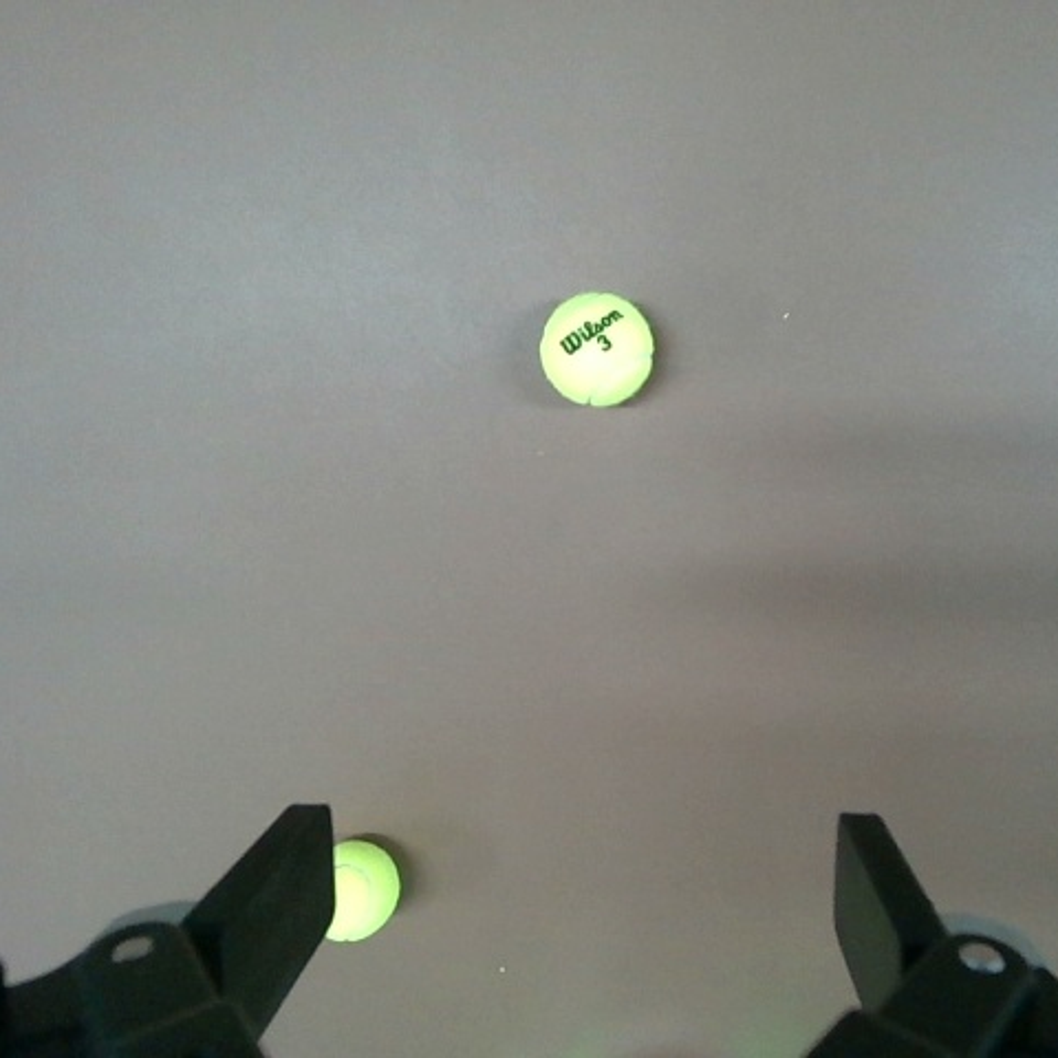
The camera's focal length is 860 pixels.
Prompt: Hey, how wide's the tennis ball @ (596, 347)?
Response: The tennis ball @ (596, 347): about 3 inches.

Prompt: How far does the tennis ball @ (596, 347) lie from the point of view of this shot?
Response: Roughly 20 inches from the viewpoint.

